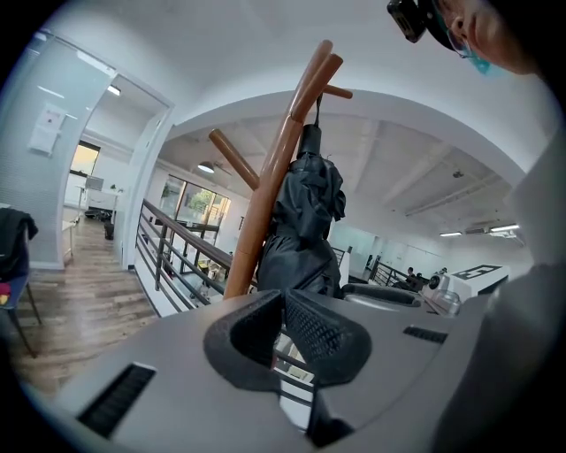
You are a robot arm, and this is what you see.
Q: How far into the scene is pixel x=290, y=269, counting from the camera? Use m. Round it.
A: 0.14 m
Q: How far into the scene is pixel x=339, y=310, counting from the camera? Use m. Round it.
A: 0.07 m
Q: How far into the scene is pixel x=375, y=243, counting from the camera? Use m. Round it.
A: 5.05 m
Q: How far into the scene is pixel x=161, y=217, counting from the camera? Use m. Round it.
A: 1.18 m
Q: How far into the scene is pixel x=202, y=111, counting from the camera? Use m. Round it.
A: 1.09 m
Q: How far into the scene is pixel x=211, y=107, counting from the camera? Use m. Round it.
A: 1.03 m
